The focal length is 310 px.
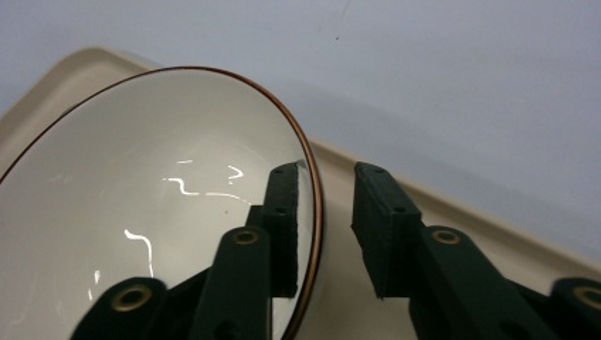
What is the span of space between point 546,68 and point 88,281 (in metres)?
0.237

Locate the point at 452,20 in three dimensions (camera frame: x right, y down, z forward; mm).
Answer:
(86, -84, 171)

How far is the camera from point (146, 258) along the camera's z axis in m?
0.149

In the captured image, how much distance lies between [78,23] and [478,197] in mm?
332

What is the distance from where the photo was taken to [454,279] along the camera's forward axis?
57 millimetres

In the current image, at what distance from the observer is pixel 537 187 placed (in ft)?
0.409

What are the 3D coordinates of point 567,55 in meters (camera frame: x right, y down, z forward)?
(0.128, -0.054, 0.146)

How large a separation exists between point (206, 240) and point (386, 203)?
0.096 meters

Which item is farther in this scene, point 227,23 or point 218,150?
point 227,23

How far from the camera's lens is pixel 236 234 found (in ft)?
0.230

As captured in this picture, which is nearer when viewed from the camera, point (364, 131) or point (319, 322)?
point (319, 322)

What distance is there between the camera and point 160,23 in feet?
0.778

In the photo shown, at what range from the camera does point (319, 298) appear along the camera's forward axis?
12.6 centimetres

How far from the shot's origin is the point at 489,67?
0.153 metres

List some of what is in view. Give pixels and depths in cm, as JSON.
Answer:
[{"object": "bowl", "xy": [142, 213], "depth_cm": 15.9}]

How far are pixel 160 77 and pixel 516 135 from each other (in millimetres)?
153

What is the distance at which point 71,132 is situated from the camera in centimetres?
13.4

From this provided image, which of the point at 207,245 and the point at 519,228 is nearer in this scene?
the point at 519,228
